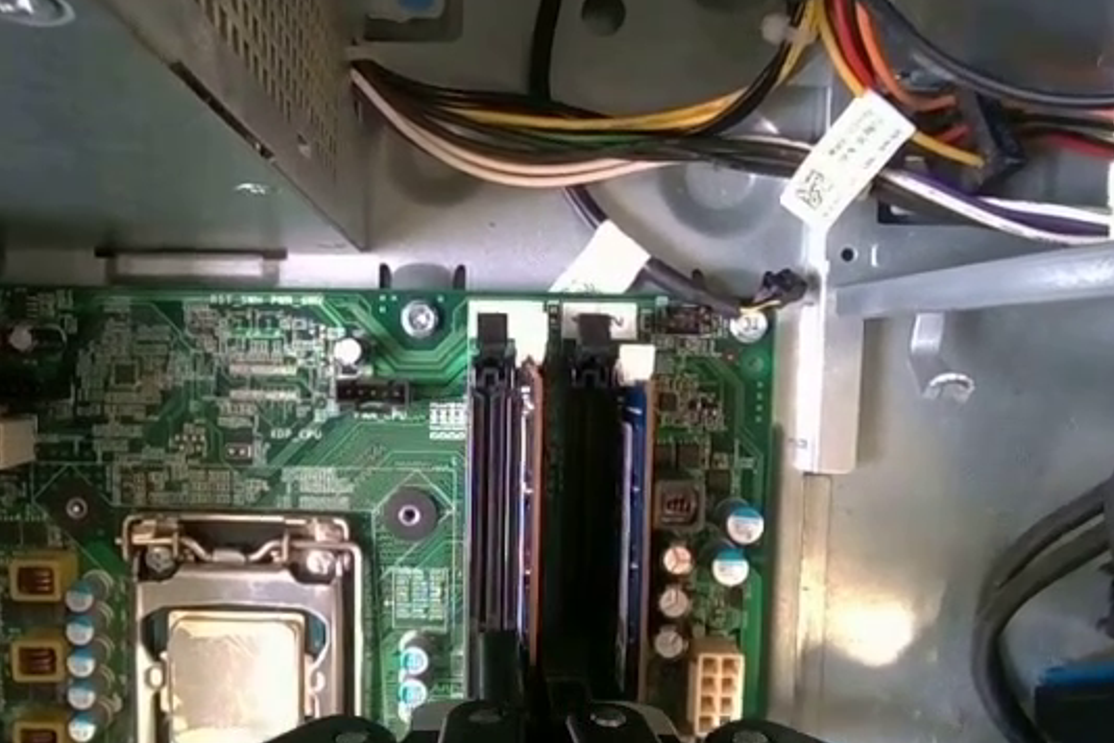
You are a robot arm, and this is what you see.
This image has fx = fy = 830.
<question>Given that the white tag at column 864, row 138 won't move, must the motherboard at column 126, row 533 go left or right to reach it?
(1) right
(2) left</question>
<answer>1</answer>
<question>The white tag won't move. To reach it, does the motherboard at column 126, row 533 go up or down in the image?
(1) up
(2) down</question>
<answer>1</answer>
